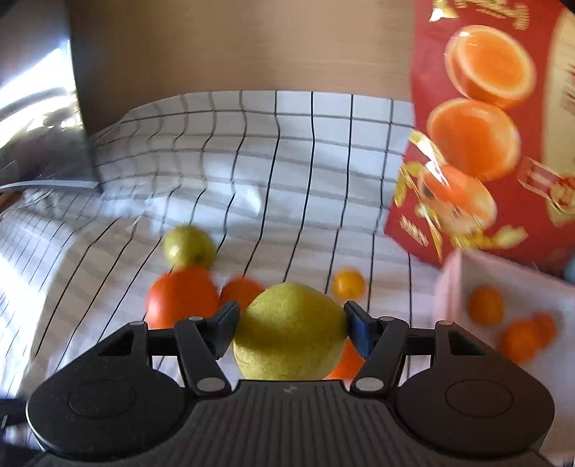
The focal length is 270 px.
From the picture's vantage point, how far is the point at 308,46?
0.257 m

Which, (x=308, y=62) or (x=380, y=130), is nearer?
(x=308, y=62)

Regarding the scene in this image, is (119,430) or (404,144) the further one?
(404,144)

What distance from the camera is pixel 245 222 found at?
1.088 ft

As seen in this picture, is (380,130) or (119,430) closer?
(119,430)

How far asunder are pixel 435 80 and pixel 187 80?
31.6 centimetres

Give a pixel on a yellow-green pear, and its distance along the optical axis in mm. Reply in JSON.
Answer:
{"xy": [289, 332], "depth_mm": 107}

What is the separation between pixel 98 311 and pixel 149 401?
11.98 inches

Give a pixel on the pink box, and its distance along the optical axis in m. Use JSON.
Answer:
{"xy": [446, 287], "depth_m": 0.224}

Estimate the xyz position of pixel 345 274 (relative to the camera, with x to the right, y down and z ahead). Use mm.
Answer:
(58, 41, 261)

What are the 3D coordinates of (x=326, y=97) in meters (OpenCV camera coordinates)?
(0.046, -0.164, 0.291)

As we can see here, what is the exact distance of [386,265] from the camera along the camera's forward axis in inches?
11.88

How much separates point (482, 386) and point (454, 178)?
0.736 feet

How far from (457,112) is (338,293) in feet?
0.683

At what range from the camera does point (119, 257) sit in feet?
1.058

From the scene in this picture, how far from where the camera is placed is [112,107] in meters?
0.361

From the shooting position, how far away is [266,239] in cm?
34.0

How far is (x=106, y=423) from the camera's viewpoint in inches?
1.37

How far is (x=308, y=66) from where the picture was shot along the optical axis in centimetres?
27.4
